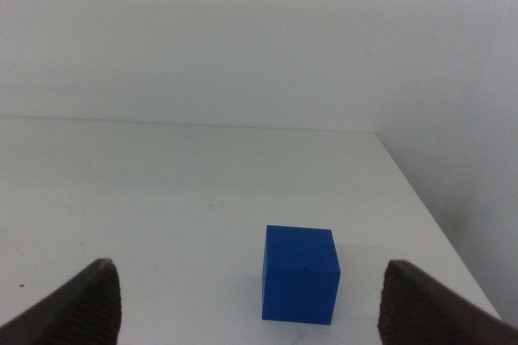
> will need to grip the blue cube, how wide is it
5.0 cm
